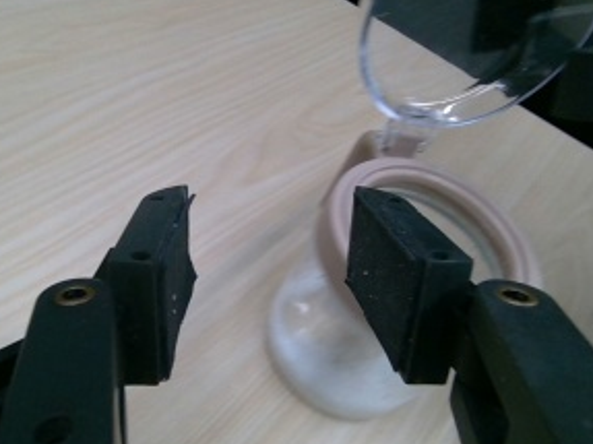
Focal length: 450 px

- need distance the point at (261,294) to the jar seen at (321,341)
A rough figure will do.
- 0.04 m
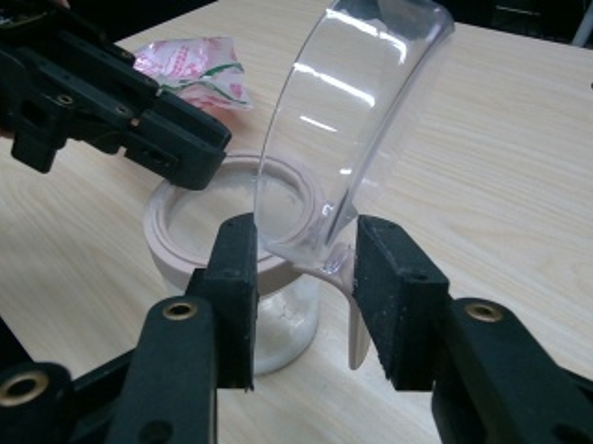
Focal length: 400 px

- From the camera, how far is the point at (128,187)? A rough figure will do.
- 0.33 m
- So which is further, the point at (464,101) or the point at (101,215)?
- The point at (464,101)
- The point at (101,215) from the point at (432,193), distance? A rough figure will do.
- 0.26 m
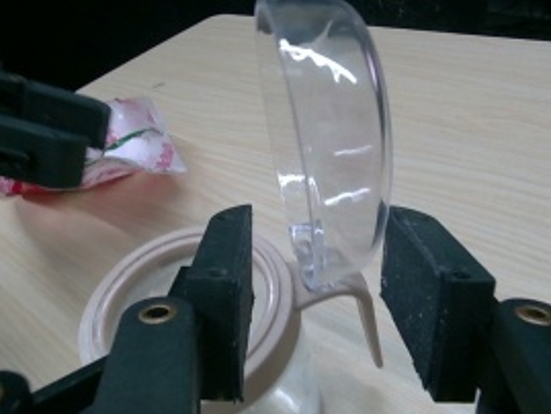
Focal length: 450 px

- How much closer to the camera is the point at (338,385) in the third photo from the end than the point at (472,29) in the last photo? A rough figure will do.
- 1.36 m
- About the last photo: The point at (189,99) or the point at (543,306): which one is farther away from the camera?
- The point at (189,99)
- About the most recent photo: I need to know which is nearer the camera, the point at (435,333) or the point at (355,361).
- The point at (435,333)
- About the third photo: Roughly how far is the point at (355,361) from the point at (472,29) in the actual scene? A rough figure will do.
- 1.67 m
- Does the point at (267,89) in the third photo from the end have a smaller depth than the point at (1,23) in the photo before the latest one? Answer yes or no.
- No
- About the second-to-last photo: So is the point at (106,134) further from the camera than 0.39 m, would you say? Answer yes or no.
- No
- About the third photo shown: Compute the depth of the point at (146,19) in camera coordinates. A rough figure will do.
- 1.47 m
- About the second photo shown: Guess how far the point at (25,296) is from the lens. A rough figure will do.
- 0.25 m
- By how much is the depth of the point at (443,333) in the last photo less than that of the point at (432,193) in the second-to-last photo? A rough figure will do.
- 0.24 m
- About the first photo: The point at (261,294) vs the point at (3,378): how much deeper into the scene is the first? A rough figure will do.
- 0.17 m
